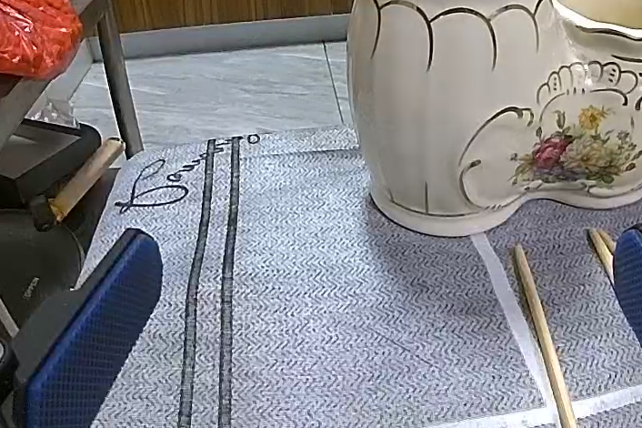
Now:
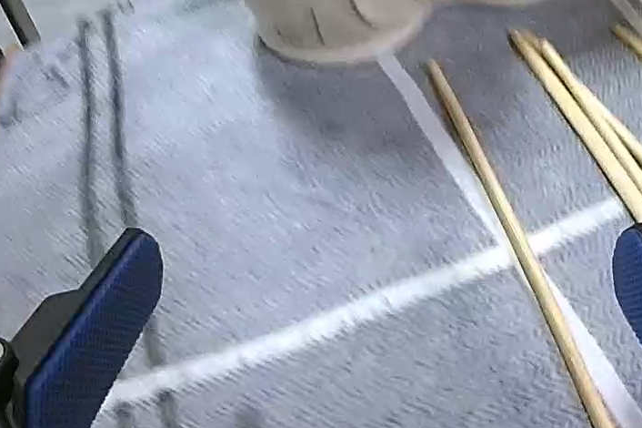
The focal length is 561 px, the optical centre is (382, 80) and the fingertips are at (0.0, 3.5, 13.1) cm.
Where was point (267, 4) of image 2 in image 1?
[387, 170]
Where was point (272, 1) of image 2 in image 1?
[391, 168]
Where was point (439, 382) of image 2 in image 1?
out of view
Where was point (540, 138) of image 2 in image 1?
[599, 324]
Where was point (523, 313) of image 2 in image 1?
out of view
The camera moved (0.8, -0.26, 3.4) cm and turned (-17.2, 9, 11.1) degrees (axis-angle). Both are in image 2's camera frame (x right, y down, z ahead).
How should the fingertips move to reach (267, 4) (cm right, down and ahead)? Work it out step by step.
Same point in image 1: (387, 170)
Lens distortion: too large to triangulate
Estimated depth ≈ 21.0 cm
Right of the camera = (x - centre x) × depth / focal length = (267 - 382) × 21.0 / 561 = -4.3 cm
Down from the camera = (y - centre y) × depth / focal length = (4 - 80) × 21.0 / 561 = -2.8 cm
From the fingertips = (right, down, depth) - fingertips = (-4.3, -2.8, 21.0) - (0.0, 3.5, 13.1) = (-4.3, -6.3, 7.9) cm
Between the fingers? no
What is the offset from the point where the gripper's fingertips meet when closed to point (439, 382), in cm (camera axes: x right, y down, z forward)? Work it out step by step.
Same point in image 1: out of view, so can't triangulate
Estimated depth ≈ 13.7 cm
Right of the camera ≈ 1.6 cm
Down from the camera ≈ 8.2 cm
From the fingertips = (right, down, depth) - fingertips = (1.6, 8.2, 13.7) - (0.0, 3.5, 13.1) = (1.6, 4.7, 0.6) cm
Between the fingers? no
